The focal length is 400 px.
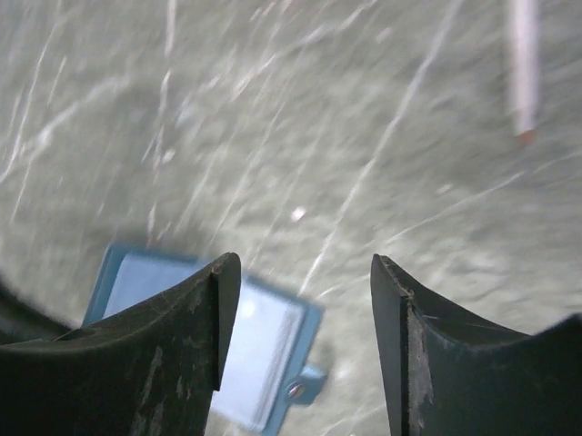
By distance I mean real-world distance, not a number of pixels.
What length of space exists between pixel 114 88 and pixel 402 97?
22.5 cm

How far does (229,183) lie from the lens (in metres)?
0.290

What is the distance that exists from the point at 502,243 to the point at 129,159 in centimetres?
27.7

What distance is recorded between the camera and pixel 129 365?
0.224 feet

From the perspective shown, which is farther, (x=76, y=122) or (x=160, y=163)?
(x=76, y=122)

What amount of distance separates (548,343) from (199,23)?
12.46 inches

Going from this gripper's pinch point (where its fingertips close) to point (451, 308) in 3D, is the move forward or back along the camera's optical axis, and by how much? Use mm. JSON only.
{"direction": "back", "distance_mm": 58}

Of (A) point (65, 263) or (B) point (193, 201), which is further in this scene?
(A) point (65, 263)

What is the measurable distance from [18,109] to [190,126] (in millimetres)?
170

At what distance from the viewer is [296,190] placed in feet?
0.900

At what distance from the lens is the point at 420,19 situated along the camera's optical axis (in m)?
0.245

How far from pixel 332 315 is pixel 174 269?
0.355ft

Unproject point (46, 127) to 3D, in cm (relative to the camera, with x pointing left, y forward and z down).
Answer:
(20.4, 34.4, -7.6)

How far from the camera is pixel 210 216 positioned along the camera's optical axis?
29.6 centimetres

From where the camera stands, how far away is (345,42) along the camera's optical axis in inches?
10.28

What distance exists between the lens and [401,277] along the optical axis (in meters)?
0.118

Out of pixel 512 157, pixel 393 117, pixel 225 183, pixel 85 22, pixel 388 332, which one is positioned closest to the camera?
pixel 388 332

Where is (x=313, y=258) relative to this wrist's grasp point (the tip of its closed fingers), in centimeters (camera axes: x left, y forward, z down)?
(-1.0, 12.2, 1.0)

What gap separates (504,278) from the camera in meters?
0.232

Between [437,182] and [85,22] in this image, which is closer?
[437,182]

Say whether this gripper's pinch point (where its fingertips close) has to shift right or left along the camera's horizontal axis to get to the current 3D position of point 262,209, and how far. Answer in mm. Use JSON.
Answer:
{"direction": "left", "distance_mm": 25}

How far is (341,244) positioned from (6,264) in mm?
299

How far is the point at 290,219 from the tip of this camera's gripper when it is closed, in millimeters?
128

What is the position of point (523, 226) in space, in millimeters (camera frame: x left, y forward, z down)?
(-141, 228, 5)

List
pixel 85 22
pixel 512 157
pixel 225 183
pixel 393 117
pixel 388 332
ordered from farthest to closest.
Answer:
pixel 85 22, pixel 225 183, pixel 393 117, pixel 512 157, pixel 388 332

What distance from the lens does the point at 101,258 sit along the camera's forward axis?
1.079ft

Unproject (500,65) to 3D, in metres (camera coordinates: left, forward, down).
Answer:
(-0.128, 0.230, -0.093)
